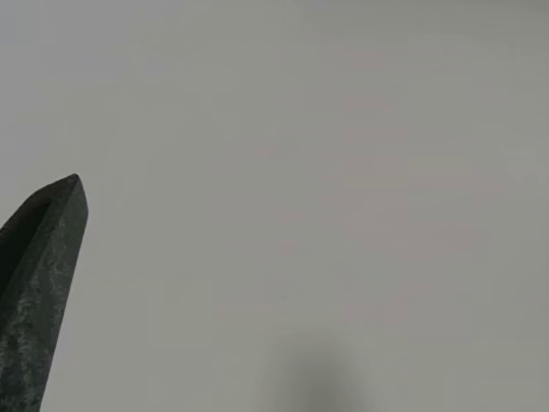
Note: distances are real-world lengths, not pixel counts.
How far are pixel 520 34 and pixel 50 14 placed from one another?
0.26 m

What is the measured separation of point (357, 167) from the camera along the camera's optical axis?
274 millimetres

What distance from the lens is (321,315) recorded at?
21.7 cm

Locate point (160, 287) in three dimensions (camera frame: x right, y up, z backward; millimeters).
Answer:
(-39, -28, -225)

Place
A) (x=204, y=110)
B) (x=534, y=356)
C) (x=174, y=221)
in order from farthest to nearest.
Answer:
1. (x=204, y=110)
2. (x=174, y=221)
3. (x=534, y=356)

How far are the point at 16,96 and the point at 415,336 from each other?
0.21 meters

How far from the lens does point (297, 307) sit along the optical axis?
219 millimetres

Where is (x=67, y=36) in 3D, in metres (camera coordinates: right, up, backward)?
(-0.109, 0.090, -0.348)

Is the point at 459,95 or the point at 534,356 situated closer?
the point at 534,356

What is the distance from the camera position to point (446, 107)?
1.007 feet

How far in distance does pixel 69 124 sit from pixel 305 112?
0.11 meters

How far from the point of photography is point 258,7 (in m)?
0.38

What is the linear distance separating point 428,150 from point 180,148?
0.11m

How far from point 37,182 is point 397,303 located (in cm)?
15.0

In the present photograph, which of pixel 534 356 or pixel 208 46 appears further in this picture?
pixel 208 46

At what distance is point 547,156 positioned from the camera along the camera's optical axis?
0.28 metres

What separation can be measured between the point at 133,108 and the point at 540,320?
19.4 centimetres

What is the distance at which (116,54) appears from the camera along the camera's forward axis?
33.6 centimetres

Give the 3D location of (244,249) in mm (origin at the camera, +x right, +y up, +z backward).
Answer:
(-11, -16, -239)

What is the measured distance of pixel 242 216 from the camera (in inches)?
9.89

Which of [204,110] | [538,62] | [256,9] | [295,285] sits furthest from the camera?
[256,9]

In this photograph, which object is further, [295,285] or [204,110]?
[204,110]

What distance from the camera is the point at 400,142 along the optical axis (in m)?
0.29
